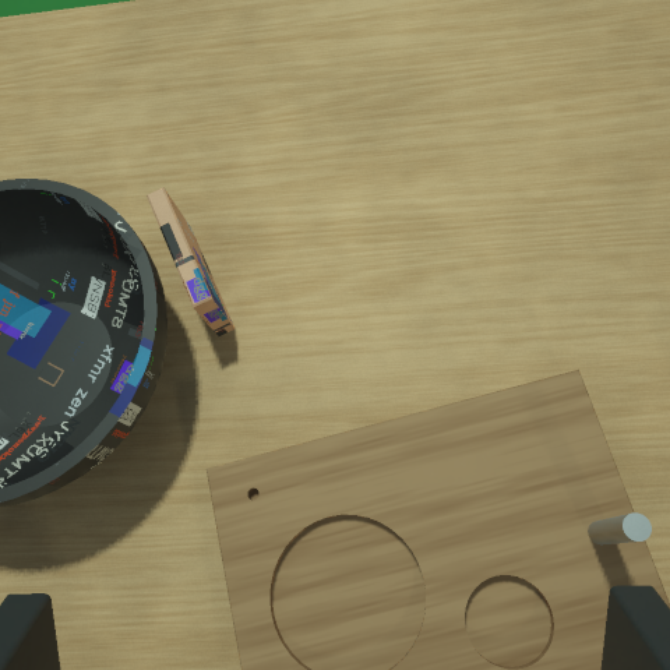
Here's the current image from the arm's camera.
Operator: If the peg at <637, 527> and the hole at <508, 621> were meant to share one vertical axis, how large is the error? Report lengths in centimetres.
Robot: approx. 4 cm
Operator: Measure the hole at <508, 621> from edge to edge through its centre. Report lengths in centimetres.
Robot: approx. 3 cm
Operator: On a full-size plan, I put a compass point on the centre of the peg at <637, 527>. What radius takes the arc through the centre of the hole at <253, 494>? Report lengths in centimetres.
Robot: approx. 12 cm
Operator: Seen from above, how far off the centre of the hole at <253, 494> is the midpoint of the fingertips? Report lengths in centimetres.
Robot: approx. 6 cm
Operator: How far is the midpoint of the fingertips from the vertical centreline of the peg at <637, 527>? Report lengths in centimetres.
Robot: approx. 8 cm
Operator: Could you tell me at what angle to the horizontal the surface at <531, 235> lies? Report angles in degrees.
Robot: approx. 0°
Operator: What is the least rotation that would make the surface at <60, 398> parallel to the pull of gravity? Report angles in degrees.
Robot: approx. 90°
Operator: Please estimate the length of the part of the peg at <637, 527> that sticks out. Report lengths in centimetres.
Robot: approx. 4 cm
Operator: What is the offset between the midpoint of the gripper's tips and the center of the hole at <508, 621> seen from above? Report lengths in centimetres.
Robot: approx. 4 cm
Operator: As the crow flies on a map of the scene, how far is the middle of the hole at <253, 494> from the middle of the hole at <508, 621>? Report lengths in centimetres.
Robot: approx. 10 cm
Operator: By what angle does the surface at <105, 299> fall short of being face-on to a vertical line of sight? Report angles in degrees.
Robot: approx. 29°
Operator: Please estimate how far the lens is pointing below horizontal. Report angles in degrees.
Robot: approx. 70°
